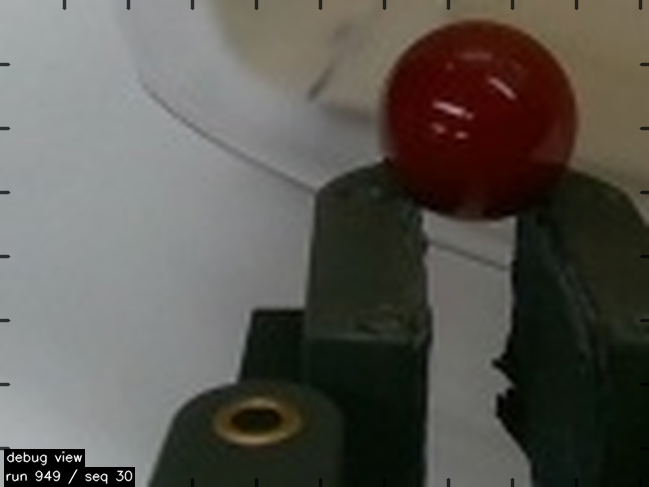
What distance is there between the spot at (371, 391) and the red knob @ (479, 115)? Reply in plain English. About 3.0 centimetres.
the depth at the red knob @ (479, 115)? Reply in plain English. Close to 9.3 centimetres.
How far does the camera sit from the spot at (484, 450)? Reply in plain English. The spot at (484, 450) sits about 14.6 centimetres away.
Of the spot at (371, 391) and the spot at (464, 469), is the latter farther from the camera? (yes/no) Yes
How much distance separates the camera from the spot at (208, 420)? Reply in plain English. That's 7.0 centimetres.
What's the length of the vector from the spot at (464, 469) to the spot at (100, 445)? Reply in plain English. Around 5.3 centimetres, point to point.
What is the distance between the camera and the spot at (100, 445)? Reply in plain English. The camera is 15.8 centimetres from the spot at (100, 445).
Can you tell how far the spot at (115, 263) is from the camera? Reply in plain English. 17.6 centimetres.
